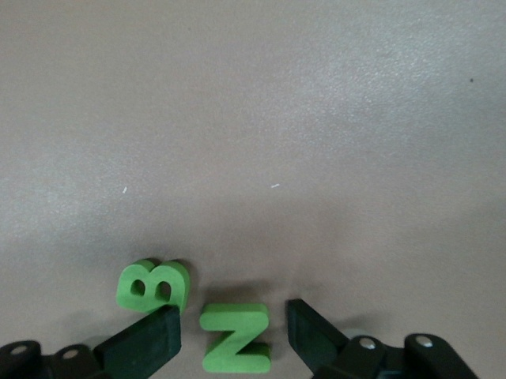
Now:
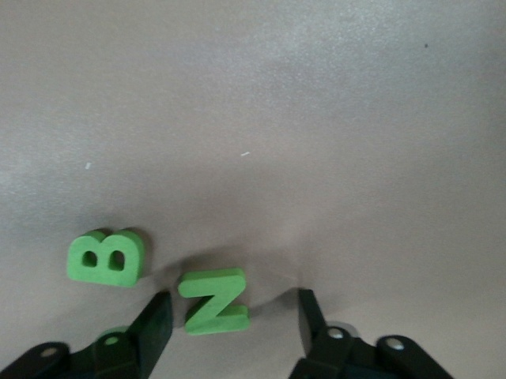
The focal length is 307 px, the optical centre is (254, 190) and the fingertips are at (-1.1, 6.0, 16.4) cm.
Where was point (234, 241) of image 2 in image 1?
[260, 274]
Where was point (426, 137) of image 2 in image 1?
[474, 176]
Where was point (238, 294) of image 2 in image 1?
[260, 333]
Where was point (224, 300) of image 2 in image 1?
[245, 337]
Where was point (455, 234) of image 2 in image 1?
out of view
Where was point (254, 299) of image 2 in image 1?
[277, 340]
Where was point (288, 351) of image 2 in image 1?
out of view
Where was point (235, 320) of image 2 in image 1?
[255, 360]
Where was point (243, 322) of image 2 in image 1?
[264, 364]
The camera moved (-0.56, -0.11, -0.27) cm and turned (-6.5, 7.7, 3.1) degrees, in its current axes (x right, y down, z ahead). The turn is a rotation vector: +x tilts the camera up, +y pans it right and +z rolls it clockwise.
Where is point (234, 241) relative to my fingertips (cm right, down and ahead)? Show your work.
Same point in image 1: (260, 274)
Lens distortion: small
Corrected for the turn = (260, 274) rotated by (6.5, -7.7, -3.1) degrees = (222, 239)
Disparity in x = 222 - 234 = -12 px
Pixels from centre = 222 - 254 = -32 px
Depth = (focal length * move right - pixels from centre * move ahead) / disparity = (307 * (-0.56) - (-32) * (-0.27)) / (-12) = (-171.92 - 8.64) / (-12) = -180.56 / (-12) = 15.0 cm
Right of the camera = (x - centre x) * depth / focal length = (234 - 254) * 15.0 / 307 = -1.0 cm
Down from the camera = (y - centre y) * depth / focal length = (241 - 190) * 15.0 / 307 = 2.5 cm
From the fingertips = (right, down, depth) - fingertips = (-1.0, 2.5, 15.0) - (-1.1, 6.0, 16.4) = (0.1, -3.5, -1.4) cm
Is that point where the fingertips would close? no
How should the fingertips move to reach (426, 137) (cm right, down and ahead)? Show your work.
Same point in image 1: (474, 176)
Lens distortion: small, but the shift is too small to rely on once the turn is undone
Estimated depth: about 14.4 cm
Right of the camera = (x - centre x) * depth / focal length = (426 - 254) * 14.4 / 307 = 8.1 cm
Down from the camera = (y - centre y) * depth / focal length = (137 - 190) * 14.4 / 307 = -2.5 cm
From the fingertips = (right, down, depth) - fingertips = (8.1, -2.5, 14.4) - (-1.1, 6.0, 16.4) = (9.2, -8.5, -2.0) cm
Is that point where the fingertips would close? no
